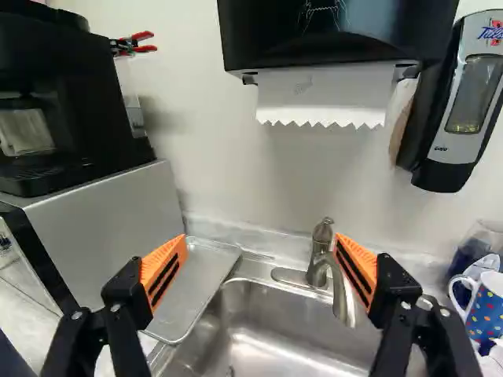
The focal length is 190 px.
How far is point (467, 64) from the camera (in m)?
0.279
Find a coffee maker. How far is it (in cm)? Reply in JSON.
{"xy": [67, 133], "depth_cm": 37.4}
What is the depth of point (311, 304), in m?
0.507
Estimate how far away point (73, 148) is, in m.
0.385
